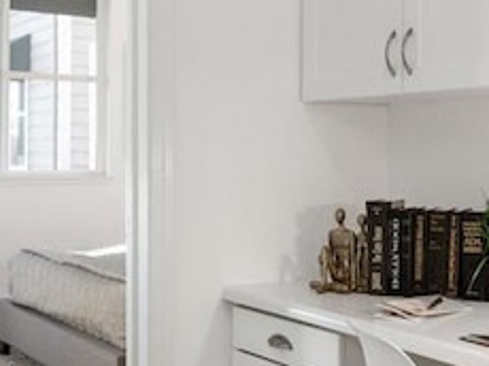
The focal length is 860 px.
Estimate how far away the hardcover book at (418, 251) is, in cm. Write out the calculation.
Endpoints: (419, 208), (417, 295)
Physical size ≈ 23.9 cm
Size in pixels = √((419 − 417)² + (295 − 208)²) = 87 px
Distance from the camera = focal length × physical size ÷ size in pixels = 860 × 23.9 ÷ 87 = 236.3 cm
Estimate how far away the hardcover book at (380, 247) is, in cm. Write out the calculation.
Endpoints: (379, 199), (373, 294)
Physical size ≈ 26.3 cm
Size in pixels = √((379 − 373)² + (294 − 199)²) = 95 px
Distance from the camera = focal length × physical size ÷ size in pixels = 860 × 26.3 ÷ 95 = 238.1 cm
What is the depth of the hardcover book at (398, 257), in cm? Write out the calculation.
Endpoints: (399, 208), (398, 295)
Physical size ≈ 24.1 cm
Size in pixels = √((399 − 398)² + (295 − 208)²) = 87 px
Distance from the camera = focal length × physical size ÷ size in pixels = 860 × 24.1 ÷ 87 = 238.2 cm
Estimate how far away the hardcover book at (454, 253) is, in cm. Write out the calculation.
Endpoints: (454, 209), (452, 297)
Physical size ≈ 23.9 cm
Size in pixels = √((454 − 452)² + (297 − 209)²) = 88 px
Distance from the camera = focal length × physical size ÷ size in pixels = 860 × 23.9 ÷ 88 = 233.6 cm
